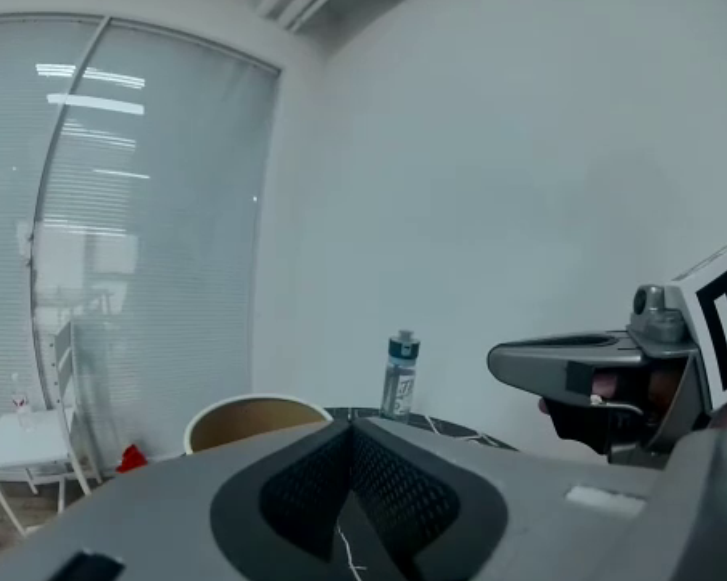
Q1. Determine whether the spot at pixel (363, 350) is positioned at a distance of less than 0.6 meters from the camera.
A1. nope

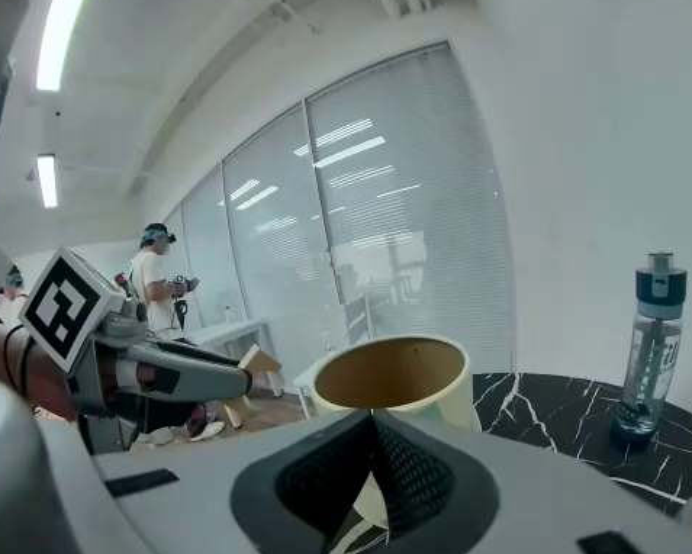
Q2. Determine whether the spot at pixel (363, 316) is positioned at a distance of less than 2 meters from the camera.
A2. yep

